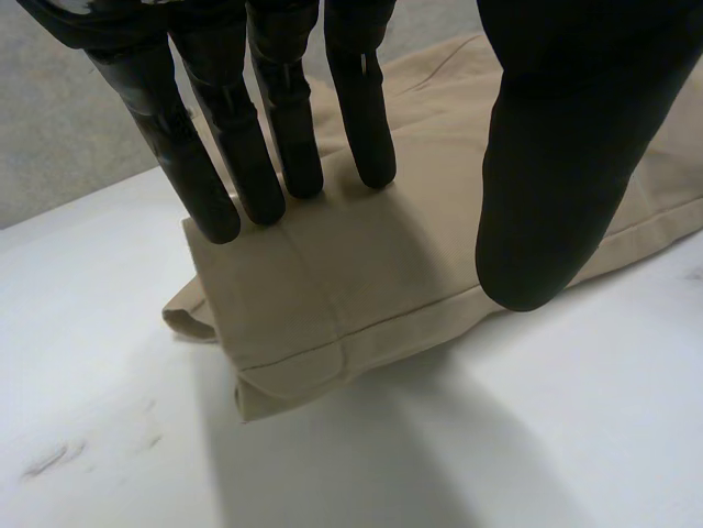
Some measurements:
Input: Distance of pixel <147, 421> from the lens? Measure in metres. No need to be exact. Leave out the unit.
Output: 0.19
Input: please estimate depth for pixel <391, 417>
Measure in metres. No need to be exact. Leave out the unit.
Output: 0.16
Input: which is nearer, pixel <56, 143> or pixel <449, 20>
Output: pixel <56, 143>
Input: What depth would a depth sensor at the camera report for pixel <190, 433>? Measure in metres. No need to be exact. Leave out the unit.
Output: 0.18
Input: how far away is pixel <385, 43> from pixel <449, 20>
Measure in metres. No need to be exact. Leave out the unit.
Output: 0.14
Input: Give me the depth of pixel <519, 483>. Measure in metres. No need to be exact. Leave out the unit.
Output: 0.13
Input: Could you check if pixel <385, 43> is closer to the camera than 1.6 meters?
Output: yes
